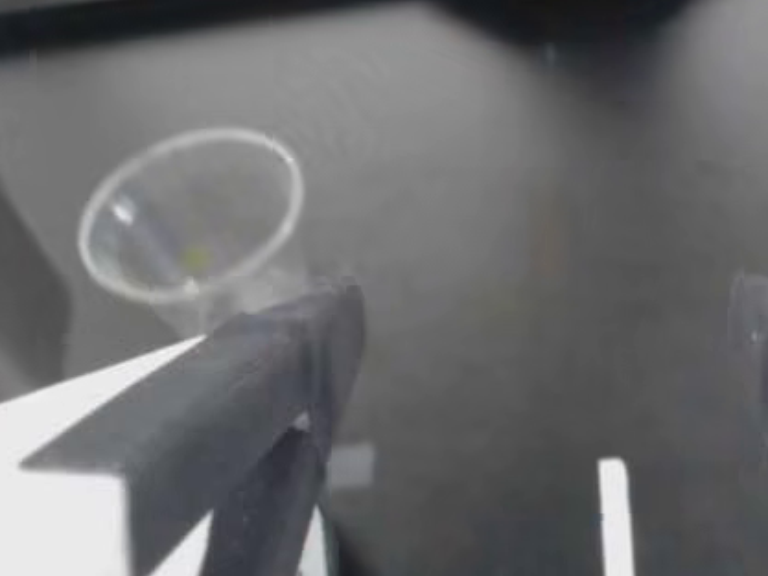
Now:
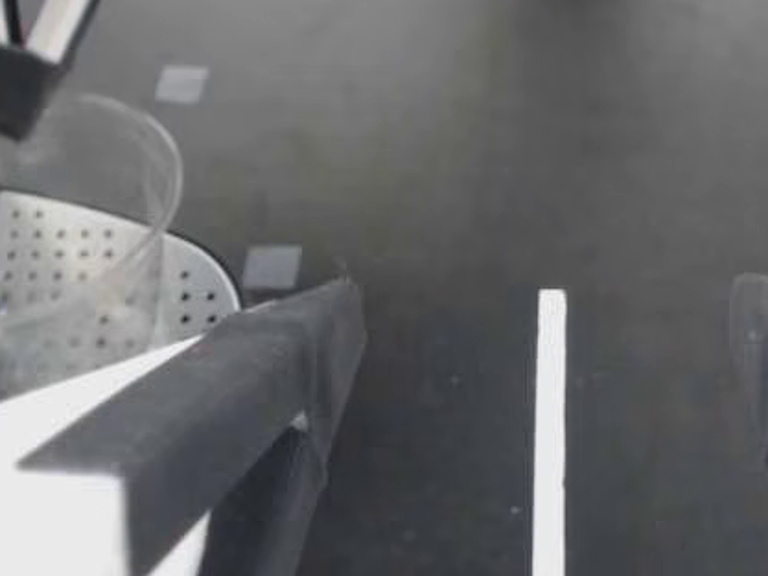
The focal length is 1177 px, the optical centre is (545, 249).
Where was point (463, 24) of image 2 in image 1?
[503, 212]
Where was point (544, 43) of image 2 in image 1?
[580, 221]
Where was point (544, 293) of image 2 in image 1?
[604, 467]
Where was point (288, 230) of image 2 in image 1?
[361, 432]
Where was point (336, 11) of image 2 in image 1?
[386, 215]
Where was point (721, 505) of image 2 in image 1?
out of view
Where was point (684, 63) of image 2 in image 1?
[714, 224]
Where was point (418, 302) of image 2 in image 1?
[488, 489]
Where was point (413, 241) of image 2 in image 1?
[477, 430]
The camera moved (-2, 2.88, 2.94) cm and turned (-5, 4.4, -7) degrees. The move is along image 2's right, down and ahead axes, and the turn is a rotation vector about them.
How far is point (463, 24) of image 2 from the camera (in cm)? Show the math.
Match in image 1: (503, 212)
Lens distortion: small
Without the rotation = (503, 212) rotated by (5, -4.4, 7) degrees = (423, 98)
Parallax in y = 98 - 24 = 74 px
Pixels from centre = 98 - 249 = -151 px
Depth = (focal length · move down - pixels from centre · move ahead) / parallax = (1177 · 2.88 - (-151) · 2.94) / 74 = (3389.76 - (-443.94)) / 74 = 3833.7 / 74 = 51.8 cm
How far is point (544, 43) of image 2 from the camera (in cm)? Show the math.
Match in image 1: (580, 221)
Lens distortion: small
Without the rotation = (580, 221) rotated by (5, -4.4, 7) degrees = (499, 117)
Parallax in y = 117 - 43 = 74 px
Pixels from centre = 117 - 249 = -132 px
Depth = (focal length · move down - pixels from centre · move ahead) / parallax = (1177 · 2.88 - (-132) · 2.94) / 74 = (3389.76 - (-388.08)) / 74 = 3777.84 / 74 = 51.1 cm
